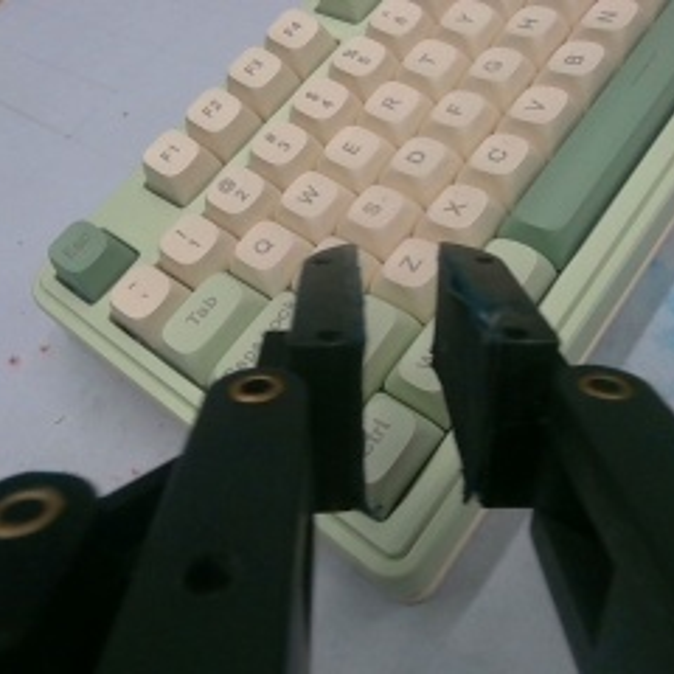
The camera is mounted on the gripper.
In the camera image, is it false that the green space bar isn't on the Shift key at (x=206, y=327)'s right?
yes

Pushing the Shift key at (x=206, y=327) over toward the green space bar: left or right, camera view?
right

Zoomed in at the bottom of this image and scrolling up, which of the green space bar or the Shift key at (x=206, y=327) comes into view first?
the Shift key

